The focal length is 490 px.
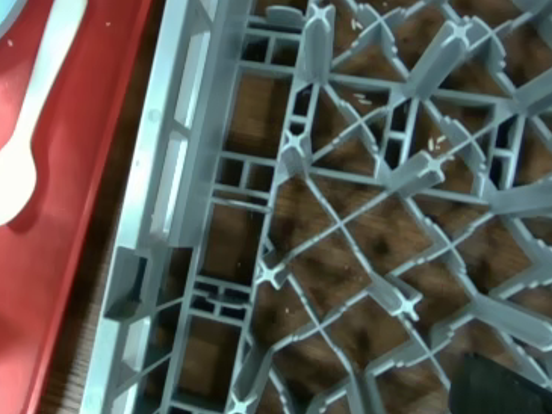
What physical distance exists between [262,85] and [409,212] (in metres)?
0.11

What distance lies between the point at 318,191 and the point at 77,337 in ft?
0.55

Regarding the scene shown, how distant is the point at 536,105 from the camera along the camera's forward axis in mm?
246

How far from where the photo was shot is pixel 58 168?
293 mm

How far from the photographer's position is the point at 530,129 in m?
0.27

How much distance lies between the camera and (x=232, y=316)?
27.4 cm

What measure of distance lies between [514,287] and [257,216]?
0.14 metres

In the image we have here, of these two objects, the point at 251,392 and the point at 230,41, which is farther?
the point at 230,41

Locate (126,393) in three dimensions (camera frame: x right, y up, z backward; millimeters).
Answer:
(-68, -85, -218)

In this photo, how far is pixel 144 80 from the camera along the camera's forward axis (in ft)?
0.95

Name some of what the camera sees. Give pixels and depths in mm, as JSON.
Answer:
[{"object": "spoon", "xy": [34, 106], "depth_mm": 290}, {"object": "rack wall", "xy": [179, 151], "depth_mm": 216}]

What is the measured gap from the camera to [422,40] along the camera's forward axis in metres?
0.28

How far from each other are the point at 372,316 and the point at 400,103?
0.377ft

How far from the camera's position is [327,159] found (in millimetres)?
274

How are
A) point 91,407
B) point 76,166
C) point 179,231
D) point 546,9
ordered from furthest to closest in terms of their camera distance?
point 76,166 → point 546,9 → point 179,231 → point 91,407

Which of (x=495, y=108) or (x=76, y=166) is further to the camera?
(x=76, y=166)

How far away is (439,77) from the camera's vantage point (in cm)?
23.1

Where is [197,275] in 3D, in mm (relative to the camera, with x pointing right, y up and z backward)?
(-45, -39, -274)
